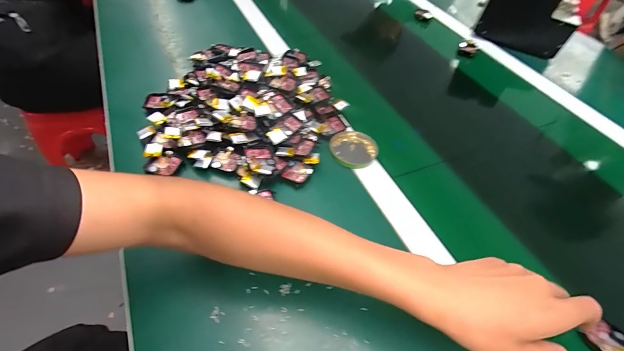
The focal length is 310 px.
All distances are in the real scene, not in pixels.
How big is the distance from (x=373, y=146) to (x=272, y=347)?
11.63 inches

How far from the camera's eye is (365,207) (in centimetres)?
40.8

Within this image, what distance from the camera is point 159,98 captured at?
1.588ft

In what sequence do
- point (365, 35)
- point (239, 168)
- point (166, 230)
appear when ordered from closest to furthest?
1. point (166, 230)
2. point (239, 168)
3. point (365, 35)

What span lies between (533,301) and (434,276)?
7.1 cm

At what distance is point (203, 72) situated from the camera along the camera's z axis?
1.559ft

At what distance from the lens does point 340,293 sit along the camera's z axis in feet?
1.064

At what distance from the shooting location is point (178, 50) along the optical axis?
586 millimetres

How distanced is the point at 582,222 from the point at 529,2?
0.610m

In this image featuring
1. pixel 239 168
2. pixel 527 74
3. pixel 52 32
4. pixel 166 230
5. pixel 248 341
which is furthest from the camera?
pixel 52 32

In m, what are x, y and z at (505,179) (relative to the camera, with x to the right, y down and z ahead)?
(0.607, 0.012, 0.966)

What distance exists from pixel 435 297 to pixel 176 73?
0.524 m

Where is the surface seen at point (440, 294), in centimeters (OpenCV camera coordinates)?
(10.0, 9.3, 24.1)

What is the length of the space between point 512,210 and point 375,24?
2.889 ft

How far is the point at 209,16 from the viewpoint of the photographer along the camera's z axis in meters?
0.682

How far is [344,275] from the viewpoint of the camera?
0.794ft

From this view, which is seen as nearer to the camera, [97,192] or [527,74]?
[97,192]

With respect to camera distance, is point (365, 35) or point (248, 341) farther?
point (365, 35)

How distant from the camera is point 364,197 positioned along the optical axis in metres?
0.413

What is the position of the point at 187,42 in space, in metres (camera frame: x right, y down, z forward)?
(-0.292, -0.311, 0.724)

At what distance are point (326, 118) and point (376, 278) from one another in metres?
0.290

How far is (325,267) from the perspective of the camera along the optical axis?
0.795ft

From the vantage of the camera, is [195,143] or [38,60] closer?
[195,143]
